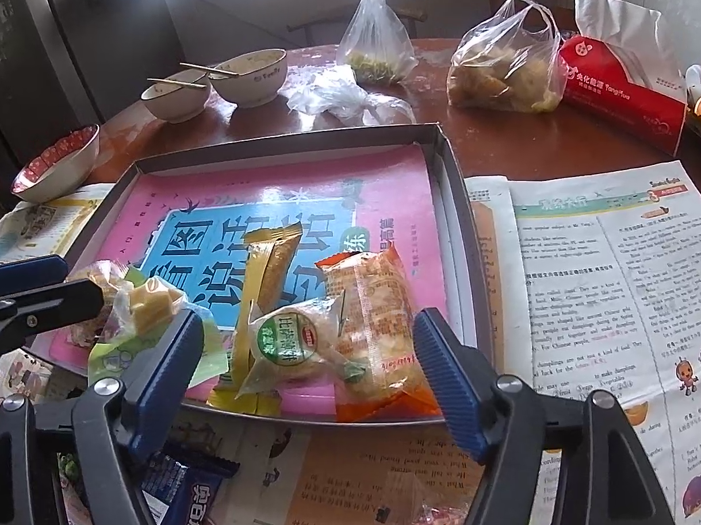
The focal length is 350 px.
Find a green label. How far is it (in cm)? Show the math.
Location: (287, 339)
Edge pixels: (257, 339), (316, 339)
Apparent size = 316 - 257 = 59 px
Actual size ≈ 2.5 cm
Depth = focal length × actual size / apparent size = 350 × 2.5 / 59 = 14.8 cm
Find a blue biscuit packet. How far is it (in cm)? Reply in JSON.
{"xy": [182, 481], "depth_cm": 12.5}
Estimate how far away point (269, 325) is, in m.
0.148
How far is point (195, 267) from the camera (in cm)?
24.6
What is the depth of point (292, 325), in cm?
14.8
